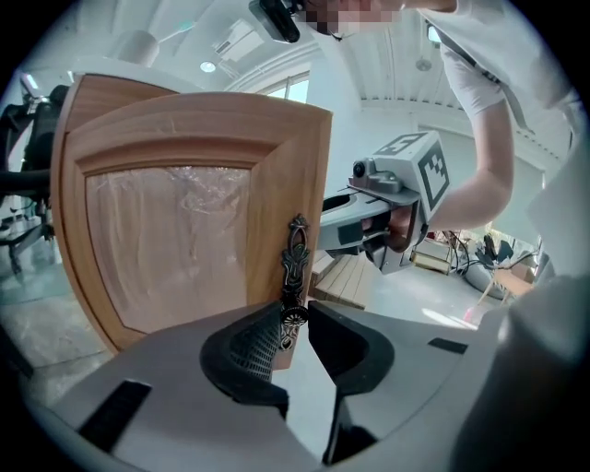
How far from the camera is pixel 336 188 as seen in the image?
2.780m

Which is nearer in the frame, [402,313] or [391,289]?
[402,313]

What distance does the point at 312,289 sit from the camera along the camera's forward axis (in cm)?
95.4

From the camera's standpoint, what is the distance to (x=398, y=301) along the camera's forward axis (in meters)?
1.073

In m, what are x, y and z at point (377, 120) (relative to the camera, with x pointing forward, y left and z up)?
(2.102, -1.678, 2.289)

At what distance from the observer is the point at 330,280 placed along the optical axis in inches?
40.17

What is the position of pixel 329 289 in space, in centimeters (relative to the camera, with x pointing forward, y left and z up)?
(89.8, -24.0, -38.7)

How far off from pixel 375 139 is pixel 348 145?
1.878ft

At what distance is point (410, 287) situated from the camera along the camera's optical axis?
1.310m

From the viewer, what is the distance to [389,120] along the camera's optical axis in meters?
1.987

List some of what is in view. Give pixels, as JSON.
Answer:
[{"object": "ornate metal handle", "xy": [295, 249]}, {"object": "cabinet door", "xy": [184, 230]}]

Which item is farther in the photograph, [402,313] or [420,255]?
[420,255]

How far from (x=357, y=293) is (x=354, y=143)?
2863 millimetres

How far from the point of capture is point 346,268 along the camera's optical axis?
1.287 meters

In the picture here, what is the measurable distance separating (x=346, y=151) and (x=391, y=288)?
8.655ft

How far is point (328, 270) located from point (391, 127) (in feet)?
9.909

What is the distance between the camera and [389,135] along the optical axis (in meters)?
2.067
